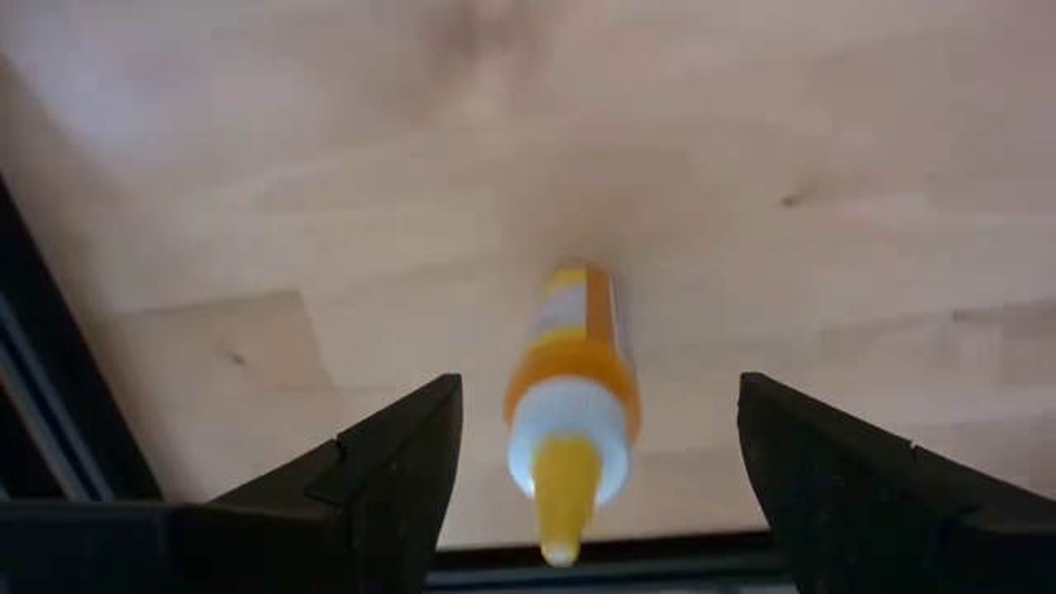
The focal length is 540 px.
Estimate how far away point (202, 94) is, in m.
0.19
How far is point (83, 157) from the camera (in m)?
0.21
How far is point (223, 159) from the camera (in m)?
0.20
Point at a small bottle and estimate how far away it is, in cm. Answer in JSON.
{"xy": [573, 410], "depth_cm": 12.1}
